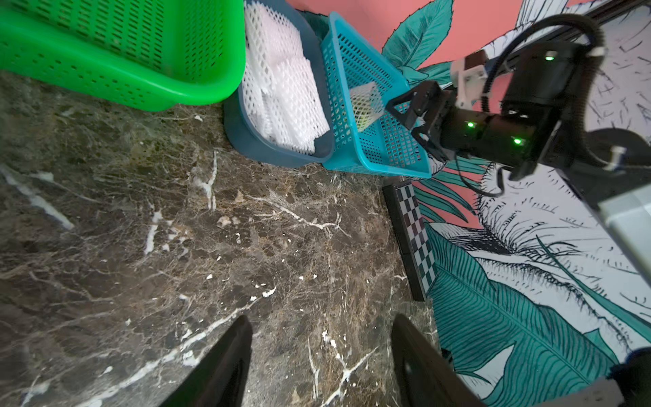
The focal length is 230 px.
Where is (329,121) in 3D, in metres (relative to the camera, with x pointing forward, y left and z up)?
(0.366, -0.015, 0.114)

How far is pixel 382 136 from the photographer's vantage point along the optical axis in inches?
25.75

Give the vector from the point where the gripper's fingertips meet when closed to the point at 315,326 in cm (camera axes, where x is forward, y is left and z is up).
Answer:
(23.9, 0.6, -12.7)

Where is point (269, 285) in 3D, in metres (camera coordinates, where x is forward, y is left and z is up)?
(0.295, 0.065, -0.106)

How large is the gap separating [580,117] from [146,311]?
17.86 inches

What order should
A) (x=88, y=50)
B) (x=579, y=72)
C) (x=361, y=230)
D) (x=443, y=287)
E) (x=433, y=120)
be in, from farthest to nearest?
(x=443, y=287) → (x=361, y=230) → (x=433, y=120) → (x=579, y=72) → (x=88, y=50)

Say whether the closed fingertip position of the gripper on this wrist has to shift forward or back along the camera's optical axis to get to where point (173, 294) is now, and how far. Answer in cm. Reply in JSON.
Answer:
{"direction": "forward", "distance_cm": 12.3}

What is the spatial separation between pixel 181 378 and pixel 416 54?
2.484ft

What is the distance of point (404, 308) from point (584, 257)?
41.7 centimetres

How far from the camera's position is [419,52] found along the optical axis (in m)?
0.606

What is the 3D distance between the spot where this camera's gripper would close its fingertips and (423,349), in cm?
4.0

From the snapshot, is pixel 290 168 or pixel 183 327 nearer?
pixel 183 327

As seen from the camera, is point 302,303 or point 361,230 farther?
point 361,230

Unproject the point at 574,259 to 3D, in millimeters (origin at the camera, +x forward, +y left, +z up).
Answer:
(526, -588, -134)

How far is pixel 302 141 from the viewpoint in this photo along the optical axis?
307mm

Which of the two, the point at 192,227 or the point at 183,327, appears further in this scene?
the point at 192,227

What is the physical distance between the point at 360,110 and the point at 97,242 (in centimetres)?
41.7

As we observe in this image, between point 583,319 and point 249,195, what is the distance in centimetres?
75.6

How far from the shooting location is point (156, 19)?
0.852 ft

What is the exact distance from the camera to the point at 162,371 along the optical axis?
199mm

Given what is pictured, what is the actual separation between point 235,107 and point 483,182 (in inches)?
27.65

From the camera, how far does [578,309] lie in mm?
513

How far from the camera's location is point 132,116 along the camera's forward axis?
0.226 metres

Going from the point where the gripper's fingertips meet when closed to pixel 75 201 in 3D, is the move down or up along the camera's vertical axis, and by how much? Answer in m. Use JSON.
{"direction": "up", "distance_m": 0.047}

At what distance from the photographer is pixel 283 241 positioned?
12.89 inches

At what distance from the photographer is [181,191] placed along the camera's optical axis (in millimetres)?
244

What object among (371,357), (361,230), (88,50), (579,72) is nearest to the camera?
(88,50)
